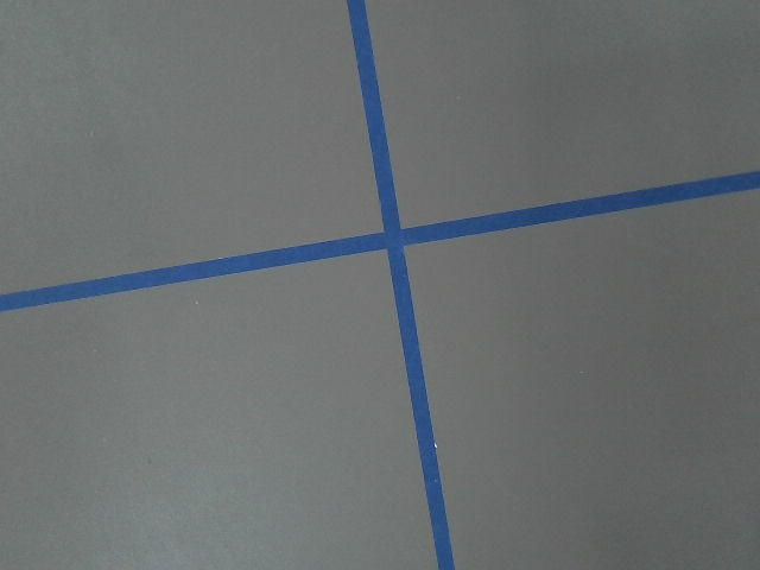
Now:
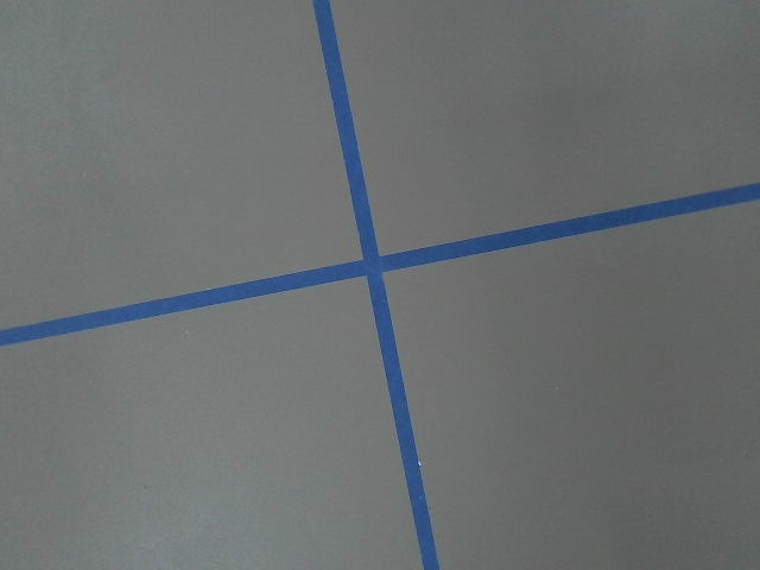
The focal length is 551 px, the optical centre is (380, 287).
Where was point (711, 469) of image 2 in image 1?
[736, 460]
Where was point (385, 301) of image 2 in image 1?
[405, 276]
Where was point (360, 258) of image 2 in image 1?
[381, 230]
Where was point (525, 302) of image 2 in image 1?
[552, 281]
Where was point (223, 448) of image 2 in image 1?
[232, 424]
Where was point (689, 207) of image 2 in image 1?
[728, 187]
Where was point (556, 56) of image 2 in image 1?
[596, 22]
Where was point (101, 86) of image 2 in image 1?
[111, 38]
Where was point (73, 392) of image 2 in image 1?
[76, 362]
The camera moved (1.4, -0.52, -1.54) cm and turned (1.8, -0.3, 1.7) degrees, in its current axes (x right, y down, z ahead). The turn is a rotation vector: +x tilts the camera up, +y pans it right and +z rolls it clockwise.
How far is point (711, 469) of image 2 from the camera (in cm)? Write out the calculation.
In image 1: (736, 460)
Lens distortion: small
Corrected for the turn = (736, 460) rotated by (-1.8, 0.3, -1.7) degrees = (749, 469)
Parallax in x = 749 − 711 = 38 px
Pixels from centre = 749 − 380 = 369 px
Depth = (focal length × move right − pixels from centre × move ahead) / parallax = (551 × 1.4 − 369 × (-1.54)) / 38 = (771.4 − (-568.26)) / 38 = 1339.66 / 38 = 35.3 cm
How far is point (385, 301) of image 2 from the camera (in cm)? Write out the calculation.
In image 1: (405, 276)
Lens distortion: small
Corrected for the turn = (405, 276) rotated by (-1.8, 0.3, -1.7) degrees = (408, 293)
Parallax in x = 408 − 385 = 23 px
Pixels from centre = 408 − 380 = 28 px
Depth = (focal length × move right − pixels from centre × move ahead) / parallax = (551 × 1.4 − 28 × (-1.54)) / 23 = (771.4 − (-43.12)) / 23 = 814.52 / 23 = 35.4 cm
